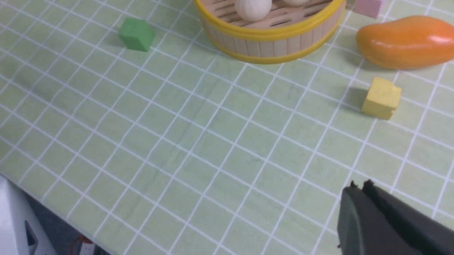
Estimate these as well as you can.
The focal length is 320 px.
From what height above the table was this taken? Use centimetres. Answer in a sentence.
It's 39.4 cm up.
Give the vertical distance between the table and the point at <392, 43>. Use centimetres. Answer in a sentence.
Its height is 4.2 cm.
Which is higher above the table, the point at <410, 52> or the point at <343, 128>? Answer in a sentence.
It's the point at <410, 52>.
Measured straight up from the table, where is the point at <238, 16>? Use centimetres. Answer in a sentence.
It's 3.7 cm up.
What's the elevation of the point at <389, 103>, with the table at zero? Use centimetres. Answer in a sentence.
It's 3.2 cm up.
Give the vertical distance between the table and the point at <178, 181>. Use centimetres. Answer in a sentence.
Its height is 0.0 cm.
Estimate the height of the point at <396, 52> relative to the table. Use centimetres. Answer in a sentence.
Its height is 3.6 cm.
